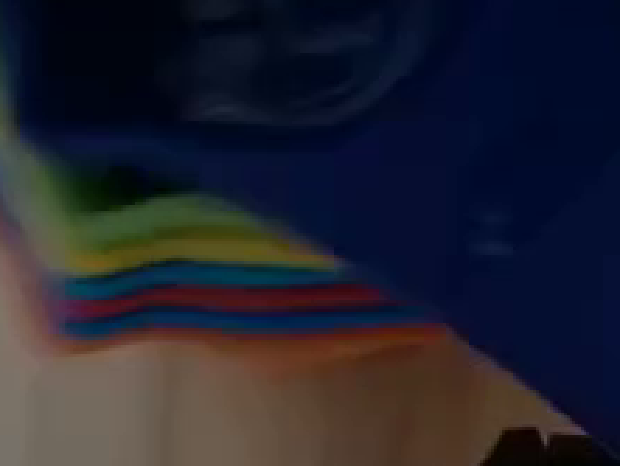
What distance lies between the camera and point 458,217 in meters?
0.086

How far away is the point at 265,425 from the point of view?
153mm

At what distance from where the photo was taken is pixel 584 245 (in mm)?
85

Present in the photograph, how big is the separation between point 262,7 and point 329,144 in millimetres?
15

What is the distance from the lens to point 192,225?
0.308ft

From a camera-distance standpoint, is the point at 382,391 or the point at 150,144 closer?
the point at 150,144

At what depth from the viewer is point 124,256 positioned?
9.5cm

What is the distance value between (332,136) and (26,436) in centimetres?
9.4

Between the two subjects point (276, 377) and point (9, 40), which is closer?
point (9, 40)

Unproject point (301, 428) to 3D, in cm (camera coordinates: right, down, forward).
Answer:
(-0.1, 3.3, 15.2)

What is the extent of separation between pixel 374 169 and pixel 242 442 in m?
0.080

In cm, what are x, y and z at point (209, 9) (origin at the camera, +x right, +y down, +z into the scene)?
(-0.9, -2.1, 9.2)

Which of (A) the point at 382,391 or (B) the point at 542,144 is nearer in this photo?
(B) the point at 542,144

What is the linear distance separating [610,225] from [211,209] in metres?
0.039

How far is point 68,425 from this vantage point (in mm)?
156

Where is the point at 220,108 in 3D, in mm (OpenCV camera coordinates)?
(-8, -11, 89)

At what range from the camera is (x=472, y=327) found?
0.085m

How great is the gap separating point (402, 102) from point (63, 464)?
9.7 centimetres

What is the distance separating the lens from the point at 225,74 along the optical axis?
9.0 cm

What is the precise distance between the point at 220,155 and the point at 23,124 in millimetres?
18

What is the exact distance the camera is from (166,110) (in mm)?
90
